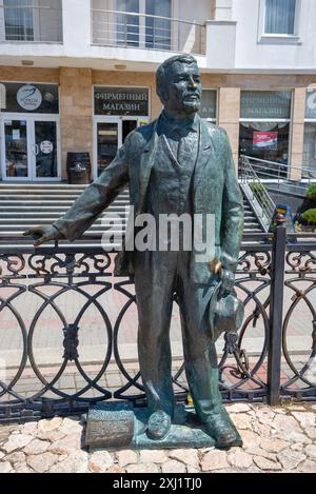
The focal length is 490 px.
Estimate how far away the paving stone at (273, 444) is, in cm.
299.6
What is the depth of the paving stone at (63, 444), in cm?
296.1
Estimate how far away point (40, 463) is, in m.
2.81
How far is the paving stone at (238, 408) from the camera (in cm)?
344.7
